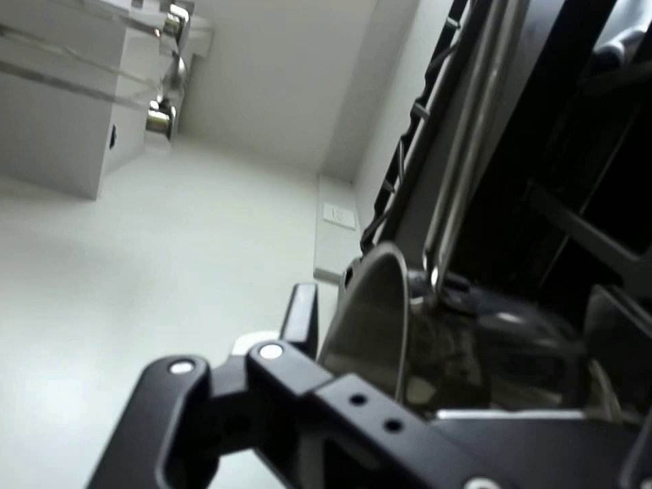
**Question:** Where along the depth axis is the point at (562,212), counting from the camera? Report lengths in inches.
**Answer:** ~11.2 inches.

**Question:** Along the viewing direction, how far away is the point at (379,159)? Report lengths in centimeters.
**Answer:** ~120.4 centimeters.

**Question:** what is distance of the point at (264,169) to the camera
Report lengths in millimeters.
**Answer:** ~1422 millimeters.

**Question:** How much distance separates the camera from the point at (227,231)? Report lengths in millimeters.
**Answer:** ~964 millimeters.

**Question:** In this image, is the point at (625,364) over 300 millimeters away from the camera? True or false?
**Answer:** False.

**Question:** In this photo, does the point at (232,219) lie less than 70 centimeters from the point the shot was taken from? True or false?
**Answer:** False.

